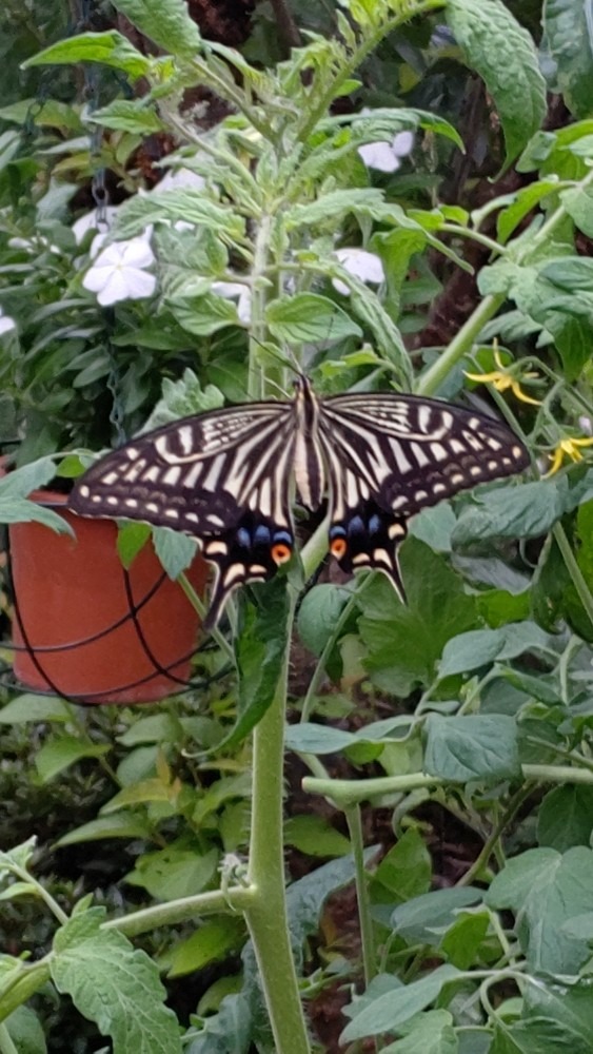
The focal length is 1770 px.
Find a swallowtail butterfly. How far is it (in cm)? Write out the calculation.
Pixel: (310, 453)
Edges: (70, 504), (525, 450)
Apparent size = sqrt((525 - 70)^2 + (504 - 450)^2) = 458 px
Real size ≈ 9.4 cm
Depth = focal length * real size / apparent size = 1770 * 9.4 / 458 = 36.3 cm
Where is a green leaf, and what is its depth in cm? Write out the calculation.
Pixel: (261, 657)
Edges: (240, 741), (280, 577)
Apparent size = sqrt((280 - 240)^2 + (741 - 577)^2) = 169 px
Real size ≈ 3.1 cm
Depth = focal length * real size / apparent size = 1770 * 3.1 / 169 = 32.5 cm
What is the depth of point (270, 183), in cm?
34.6
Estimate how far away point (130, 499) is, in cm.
35.1
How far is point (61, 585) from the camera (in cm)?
53.4
